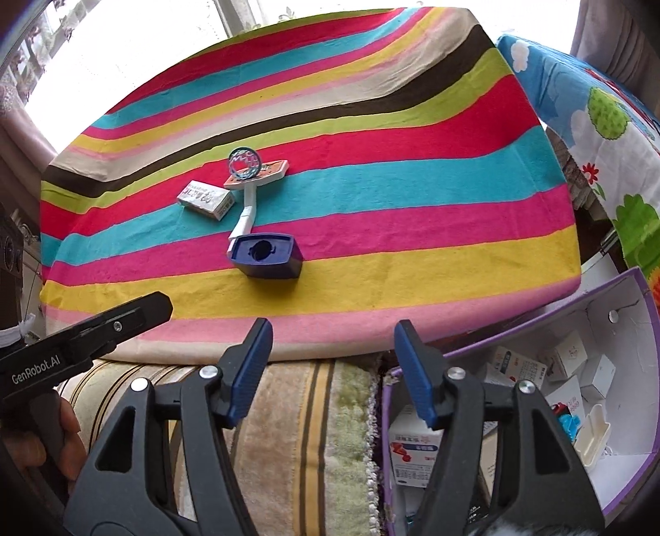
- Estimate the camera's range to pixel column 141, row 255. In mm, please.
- The camera is 244 mm from pixel column 141, row 255.
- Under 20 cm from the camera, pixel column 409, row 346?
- yep
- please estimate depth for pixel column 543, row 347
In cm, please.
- The camera is 18.5 cm from pixel column 543, row 347.
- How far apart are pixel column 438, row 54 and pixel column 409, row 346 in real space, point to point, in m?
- Best guess: 0.358 m.
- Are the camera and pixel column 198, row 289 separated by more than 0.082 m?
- yep
